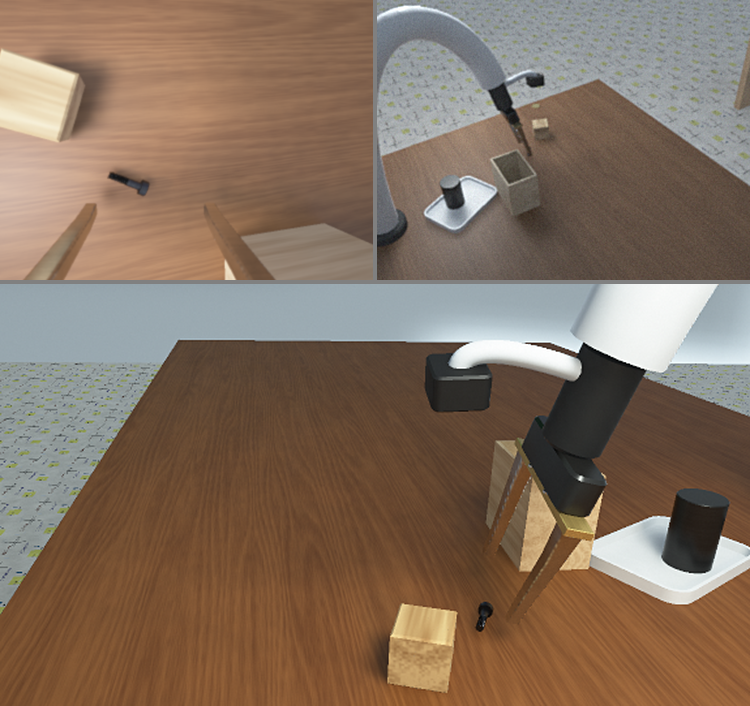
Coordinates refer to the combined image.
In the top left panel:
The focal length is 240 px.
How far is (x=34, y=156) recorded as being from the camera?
0.149m

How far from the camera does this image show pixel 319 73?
0.731 feet

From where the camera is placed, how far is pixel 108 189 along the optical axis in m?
0.166

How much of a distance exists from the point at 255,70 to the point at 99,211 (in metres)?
0.165

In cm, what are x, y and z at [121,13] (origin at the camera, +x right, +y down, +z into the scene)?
(-4.8, -9.0, 16.4)

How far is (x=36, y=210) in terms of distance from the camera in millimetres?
151

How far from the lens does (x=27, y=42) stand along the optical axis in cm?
14.5

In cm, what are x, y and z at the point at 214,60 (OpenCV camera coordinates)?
(2.0, -6.2, 18.9)

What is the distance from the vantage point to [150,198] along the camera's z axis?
0.582 feet

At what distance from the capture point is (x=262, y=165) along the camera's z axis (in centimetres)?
20.8

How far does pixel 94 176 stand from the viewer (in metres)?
0.163
